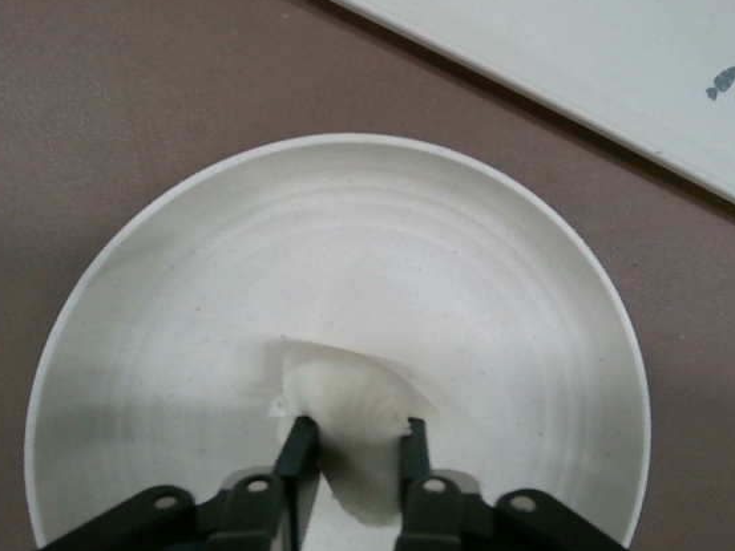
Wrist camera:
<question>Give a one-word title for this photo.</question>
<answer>Grasp</answer>
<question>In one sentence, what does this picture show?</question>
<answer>A black two-fingered gripper holds a soft-looking, whitish object over a round white plate on a brown surface, with the edge of another white item in the top right corner.</answer>
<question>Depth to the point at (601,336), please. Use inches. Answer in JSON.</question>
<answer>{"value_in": 6.8}</answer>
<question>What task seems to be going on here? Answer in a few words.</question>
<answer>Picking up or placing a whitish object</answer>
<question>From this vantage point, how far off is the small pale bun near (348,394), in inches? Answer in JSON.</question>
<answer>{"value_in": 6.2}</answer>
